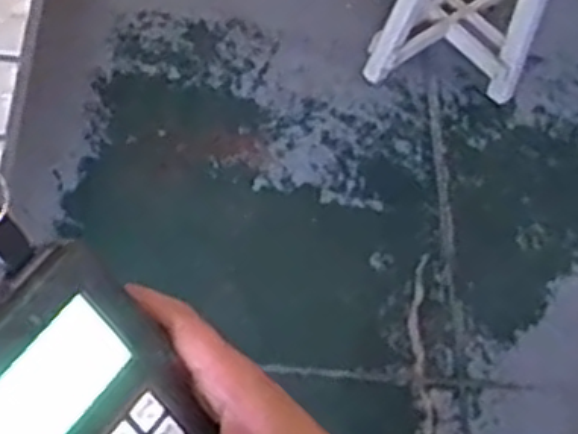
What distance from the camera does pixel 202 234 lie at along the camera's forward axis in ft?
5.700

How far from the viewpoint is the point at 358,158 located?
1.847 meters

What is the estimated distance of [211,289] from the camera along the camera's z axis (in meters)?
1.707

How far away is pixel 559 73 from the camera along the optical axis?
2.039 metres

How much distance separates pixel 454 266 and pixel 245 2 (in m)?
0.691

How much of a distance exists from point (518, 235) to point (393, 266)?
25.6 centimetres

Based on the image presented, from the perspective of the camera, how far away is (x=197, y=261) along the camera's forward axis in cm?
171.5

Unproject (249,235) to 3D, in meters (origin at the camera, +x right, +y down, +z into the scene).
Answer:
(-0.078, 0.034, 1.745)

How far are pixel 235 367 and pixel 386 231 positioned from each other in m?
1.375

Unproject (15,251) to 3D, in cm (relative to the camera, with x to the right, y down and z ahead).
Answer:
(-11.5, 1.5, 37.6)

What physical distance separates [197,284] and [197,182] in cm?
20.3

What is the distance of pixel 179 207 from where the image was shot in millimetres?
1750

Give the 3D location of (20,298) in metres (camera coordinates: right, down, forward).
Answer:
(-0.112, 0.034, 0.376)

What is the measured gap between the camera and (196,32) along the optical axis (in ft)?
6.264

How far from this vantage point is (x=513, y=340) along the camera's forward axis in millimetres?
1730

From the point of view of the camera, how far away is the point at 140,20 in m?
1.899

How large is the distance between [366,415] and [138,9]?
3.067ft

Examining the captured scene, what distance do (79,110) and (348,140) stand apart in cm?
54.2
